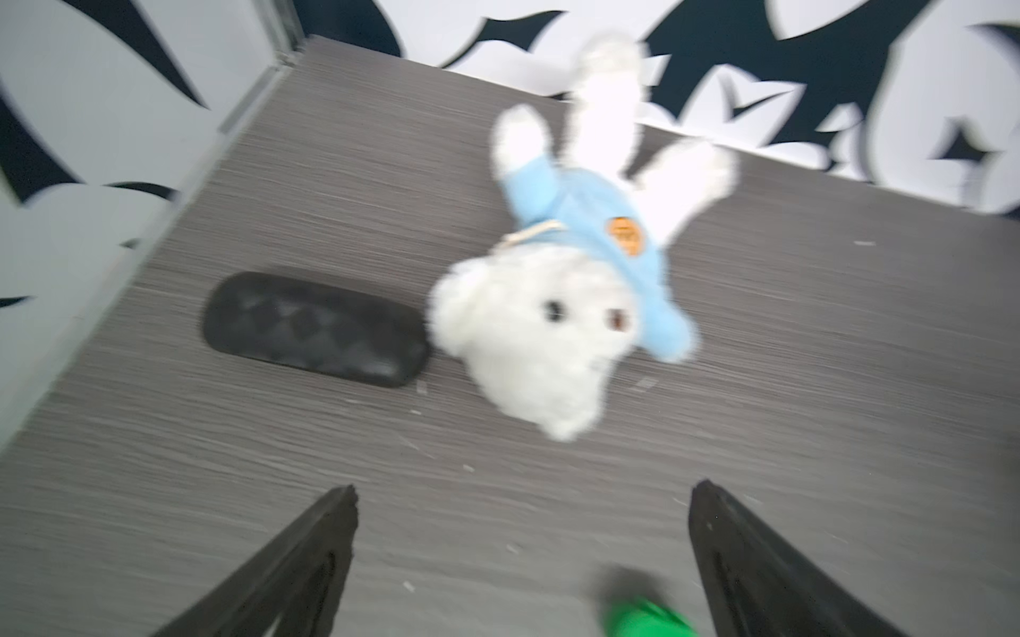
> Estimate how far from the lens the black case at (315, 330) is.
251 mm
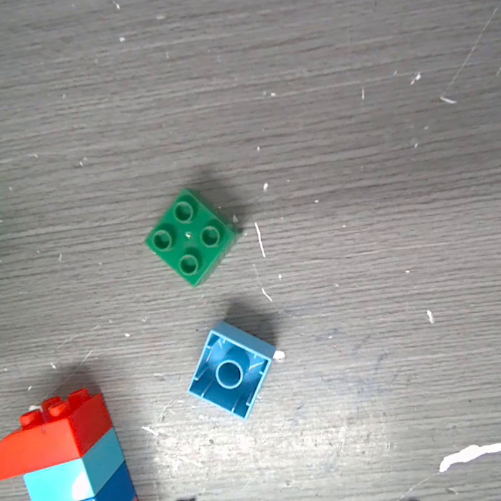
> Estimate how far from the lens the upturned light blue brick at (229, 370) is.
211 mm
